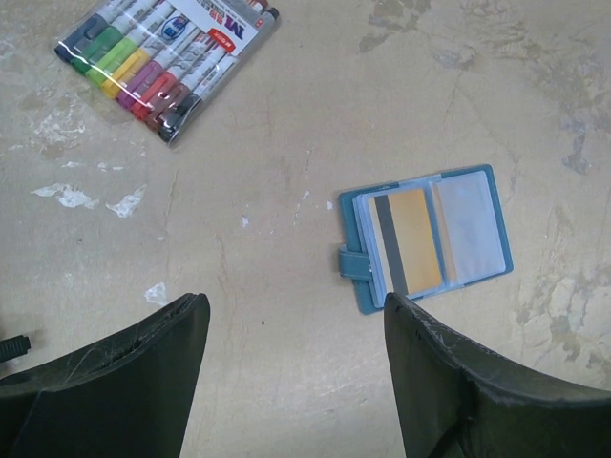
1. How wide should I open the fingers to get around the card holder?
99 millimetres wide.
